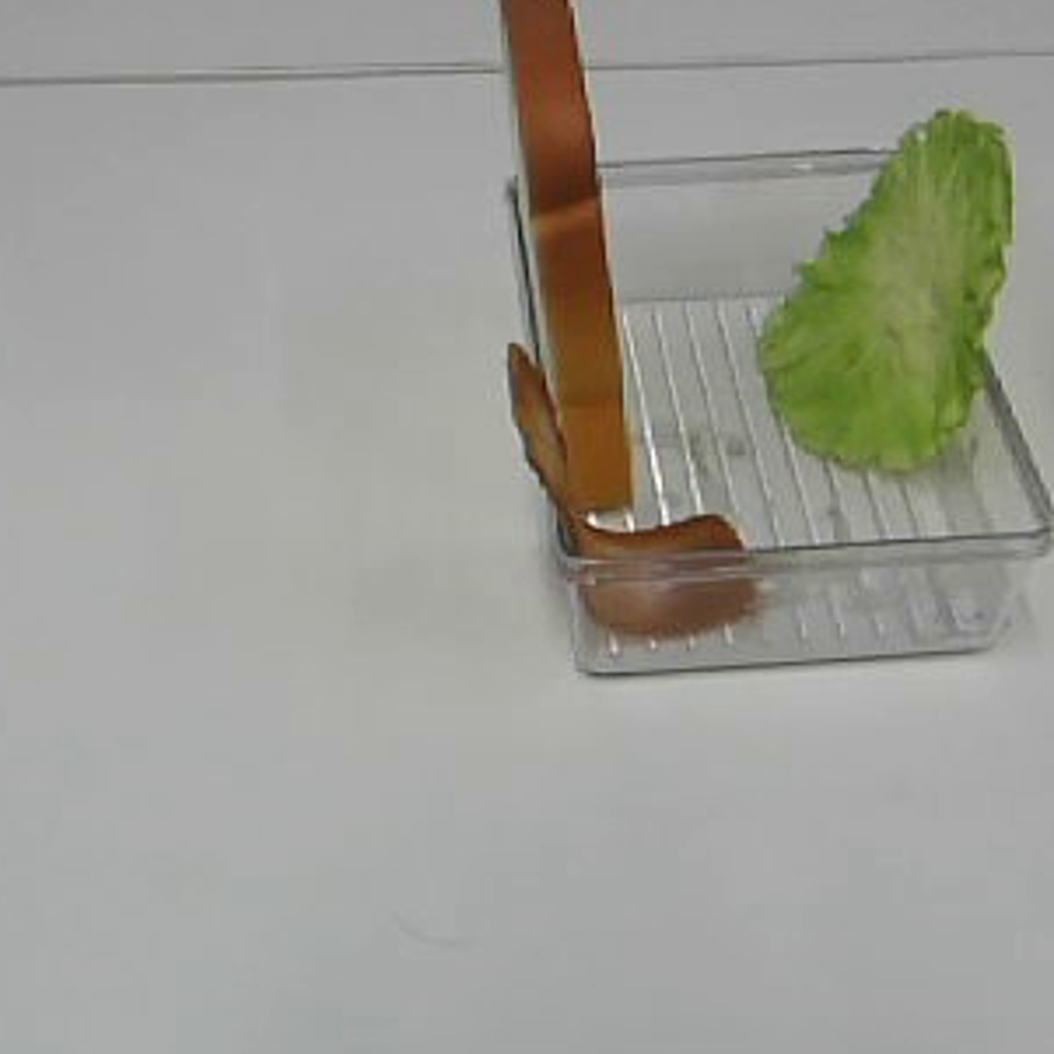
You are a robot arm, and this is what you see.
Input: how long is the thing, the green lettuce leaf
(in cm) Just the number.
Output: 10.2
